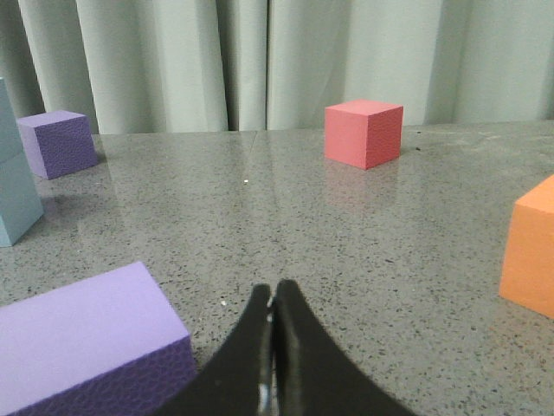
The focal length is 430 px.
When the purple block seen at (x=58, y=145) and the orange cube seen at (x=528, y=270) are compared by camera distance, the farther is the purple block.
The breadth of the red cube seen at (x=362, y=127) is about 85 millimeters.
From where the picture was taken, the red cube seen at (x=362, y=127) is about 449 millimeters away.
